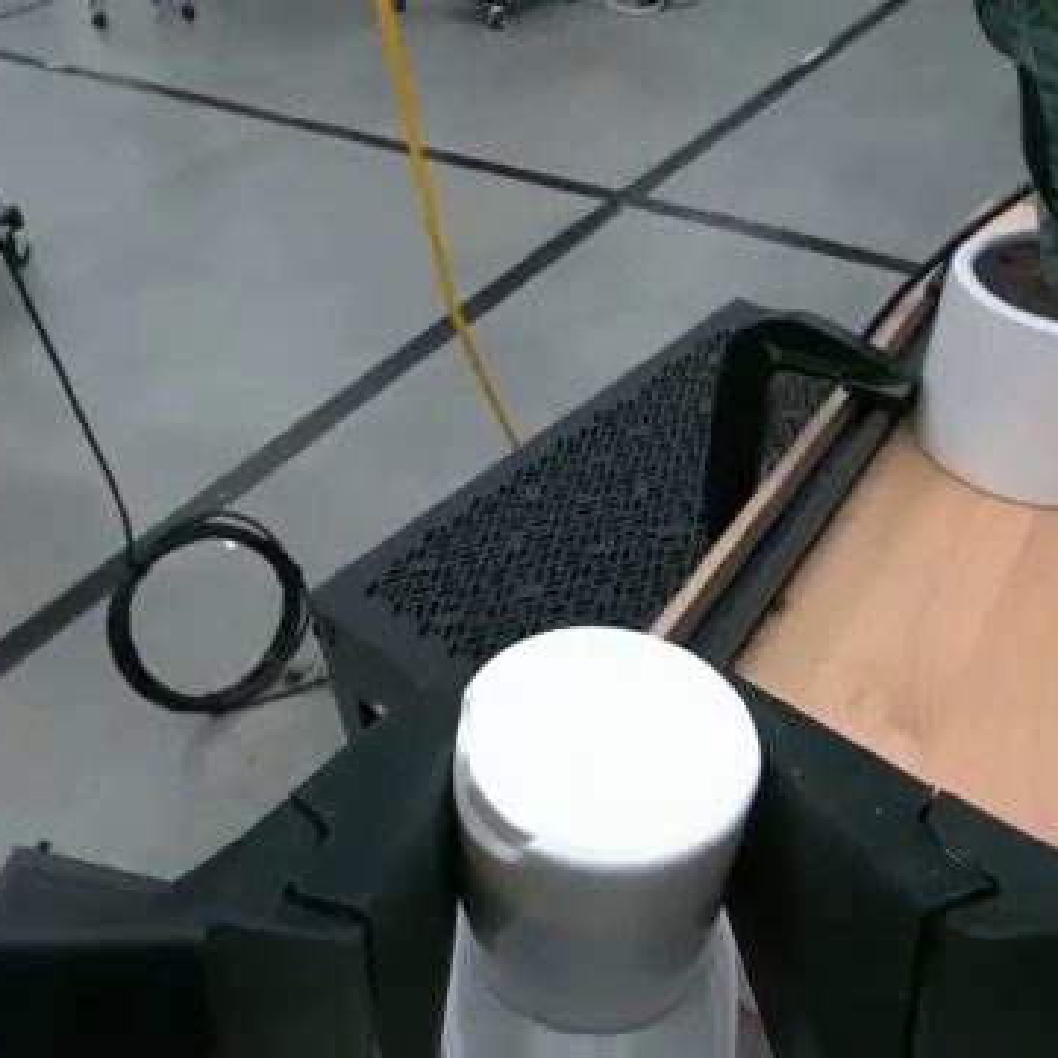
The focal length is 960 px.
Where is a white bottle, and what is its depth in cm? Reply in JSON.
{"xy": [609, 771], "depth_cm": 8.3}
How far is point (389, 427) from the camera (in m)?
1.850
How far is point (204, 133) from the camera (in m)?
3.047
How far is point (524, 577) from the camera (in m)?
0.722
